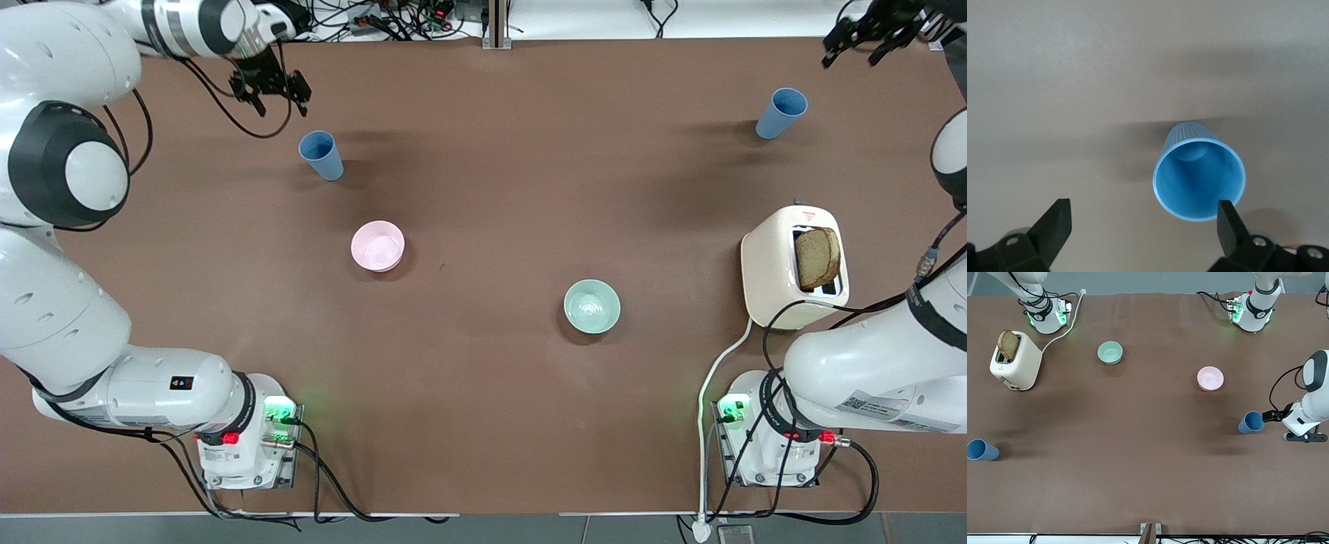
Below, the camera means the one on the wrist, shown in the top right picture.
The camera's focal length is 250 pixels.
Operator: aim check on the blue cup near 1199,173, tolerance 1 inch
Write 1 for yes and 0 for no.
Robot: 0
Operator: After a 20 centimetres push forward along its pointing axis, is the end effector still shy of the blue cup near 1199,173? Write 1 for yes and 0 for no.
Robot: 0
